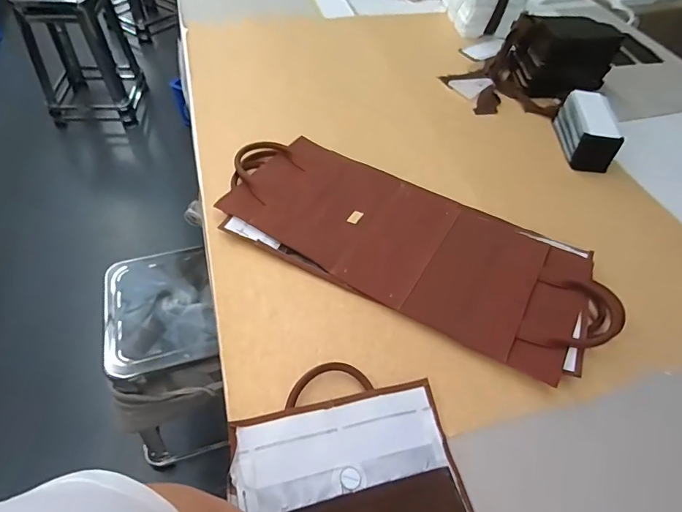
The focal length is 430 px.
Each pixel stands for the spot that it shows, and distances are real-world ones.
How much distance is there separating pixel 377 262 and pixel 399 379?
179 millimetres

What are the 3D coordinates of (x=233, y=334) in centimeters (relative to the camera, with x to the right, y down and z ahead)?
(-13.7, 10.0, 55.4)

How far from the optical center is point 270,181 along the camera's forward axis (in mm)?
698

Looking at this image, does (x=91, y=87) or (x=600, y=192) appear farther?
(x=91, y=87)

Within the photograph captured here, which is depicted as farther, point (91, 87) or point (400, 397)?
point (91, 87)

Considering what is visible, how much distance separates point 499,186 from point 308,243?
37.7 centimetres

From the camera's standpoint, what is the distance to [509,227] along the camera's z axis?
0.696m

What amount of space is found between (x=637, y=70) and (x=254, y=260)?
3.739ft

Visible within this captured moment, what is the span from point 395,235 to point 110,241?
181.5 cm

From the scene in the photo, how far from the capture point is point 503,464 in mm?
557

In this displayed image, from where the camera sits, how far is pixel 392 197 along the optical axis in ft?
2.375

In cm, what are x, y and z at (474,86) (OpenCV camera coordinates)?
(30.1, -38.3, 98.3)

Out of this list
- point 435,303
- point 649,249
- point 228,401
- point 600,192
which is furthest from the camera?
point 600,192

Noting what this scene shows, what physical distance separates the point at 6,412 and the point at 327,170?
1.345m

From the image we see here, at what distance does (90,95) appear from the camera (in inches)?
88.37

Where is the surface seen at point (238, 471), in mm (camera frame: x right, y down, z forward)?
(-105, 221, 447)

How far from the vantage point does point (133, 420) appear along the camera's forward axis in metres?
0.890

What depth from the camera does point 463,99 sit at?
964 millimetres

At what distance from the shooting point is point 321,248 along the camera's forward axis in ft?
2.116

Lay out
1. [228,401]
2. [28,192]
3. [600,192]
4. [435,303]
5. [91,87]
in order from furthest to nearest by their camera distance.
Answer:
[91,87]
[28,192]
[600,192]
[435,303]
[228,401]

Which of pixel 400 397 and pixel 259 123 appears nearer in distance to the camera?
pixel 400 397

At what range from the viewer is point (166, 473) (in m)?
1.131

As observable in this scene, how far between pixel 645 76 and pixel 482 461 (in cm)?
108.6
